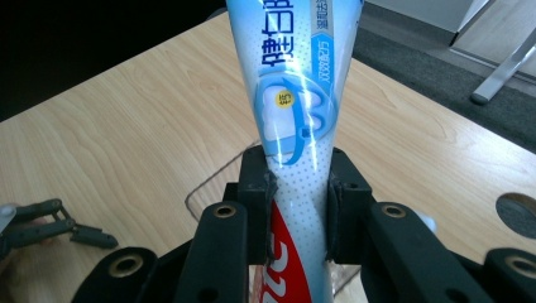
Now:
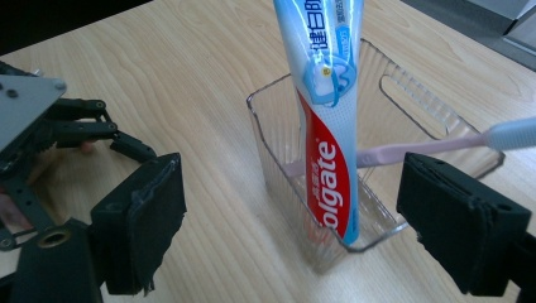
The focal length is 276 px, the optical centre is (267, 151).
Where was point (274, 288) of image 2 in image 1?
out of view
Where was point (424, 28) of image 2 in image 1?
[361, 77]
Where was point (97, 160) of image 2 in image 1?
[60, 250]
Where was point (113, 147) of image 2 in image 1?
[73, 239]
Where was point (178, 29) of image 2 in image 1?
[134, 98]
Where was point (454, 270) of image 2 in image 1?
on the gripper
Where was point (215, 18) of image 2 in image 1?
[169, 83]
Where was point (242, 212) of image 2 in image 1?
hidden
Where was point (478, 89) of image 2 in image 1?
[410, 134]
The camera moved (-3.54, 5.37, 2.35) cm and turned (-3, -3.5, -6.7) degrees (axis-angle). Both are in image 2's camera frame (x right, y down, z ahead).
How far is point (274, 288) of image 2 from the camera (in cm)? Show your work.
Same point in image 1: out of view, so can't triangulate
Depth ≈ 20.8 cm
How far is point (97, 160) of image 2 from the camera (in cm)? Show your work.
Same point in image 1: (60, 250)
Lens distortion: small
With the camera's turn undone = (60, 250) rotated by (3, 3.5, 6.7) degrees = (79, 208)
Disparity in y = 208 - 160 = 48 px
Pixels from centre = 208 - 151 = 57 px
Depth = (focal length · move down - pixels from centre · move ahead) / disparity = (276 · 5.37 - 57 · 2.35) / 48 = (1482.12 - 133.95) / 48 = 1348.17 / 48 = 28.1 cm
